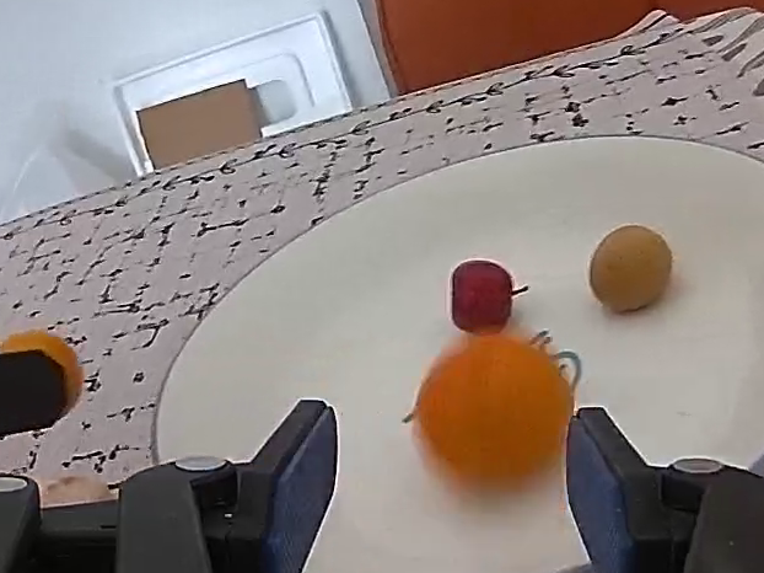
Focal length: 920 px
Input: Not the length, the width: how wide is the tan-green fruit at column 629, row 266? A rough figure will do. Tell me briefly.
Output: The tan-green fruit at column 629, row 266: about 26 mm.
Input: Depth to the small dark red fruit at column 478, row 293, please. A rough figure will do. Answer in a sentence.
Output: The small dark red fruit at column 478, row 293 sits about 292 mm away.
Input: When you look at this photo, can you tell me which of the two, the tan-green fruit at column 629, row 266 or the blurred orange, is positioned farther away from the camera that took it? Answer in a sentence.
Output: The tan-green fruit, it's more distant.
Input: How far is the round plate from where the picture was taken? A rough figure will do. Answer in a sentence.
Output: That's 287 mm.
